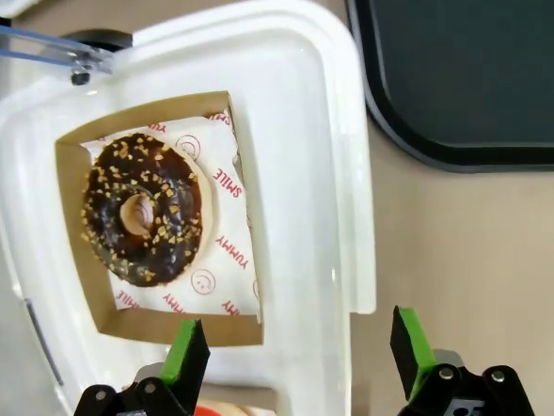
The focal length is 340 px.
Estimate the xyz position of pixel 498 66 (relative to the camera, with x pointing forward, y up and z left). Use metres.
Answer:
(0.166, 0.088, -0.137)

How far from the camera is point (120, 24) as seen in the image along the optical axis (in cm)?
20.8

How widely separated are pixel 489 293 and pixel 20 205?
0.383m

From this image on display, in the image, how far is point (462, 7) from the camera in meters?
0.163

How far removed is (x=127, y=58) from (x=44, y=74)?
11.3 cm

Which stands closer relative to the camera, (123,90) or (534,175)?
(534,175)

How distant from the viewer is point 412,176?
19.1 cm

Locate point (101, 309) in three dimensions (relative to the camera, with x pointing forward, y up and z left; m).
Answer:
(0.221, -0.074, 0.130)

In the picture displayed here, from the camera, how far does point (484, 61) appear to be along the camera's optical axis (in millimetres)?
168

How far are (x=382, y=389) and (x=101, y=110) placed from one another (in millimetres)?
290

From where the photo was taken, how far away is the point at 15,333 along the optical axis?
0.233 meters

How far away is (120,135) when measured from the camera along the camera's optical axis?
8.09 inches

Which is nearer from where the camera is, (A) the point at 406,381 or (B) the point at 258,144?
(A) the point at 406,381

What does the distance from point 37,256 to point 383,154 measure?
298mm

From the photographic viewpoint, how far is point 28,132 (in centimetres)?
23.5

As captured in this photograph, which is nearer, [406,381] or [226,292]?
[406,381]

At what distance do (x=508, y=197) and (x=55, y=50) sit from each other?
10.88 inches

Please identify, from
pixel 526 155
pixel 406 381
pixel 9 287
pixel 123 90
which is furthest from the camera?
pixel 9 287

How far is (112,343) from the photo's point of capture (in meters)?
0.258

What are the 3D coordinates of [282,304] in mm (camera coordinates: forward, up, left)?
(215, -63, -4)

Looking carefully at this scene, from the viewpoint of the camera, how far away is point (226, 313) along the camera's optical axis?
0.222 metres

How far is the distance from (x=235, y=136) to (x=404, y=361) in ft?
0.452

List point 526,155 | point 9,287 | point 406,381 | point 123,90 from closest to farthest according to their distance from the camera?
1. point 406,381
2. point 526,155
3. point 123,90
4. point 9,287
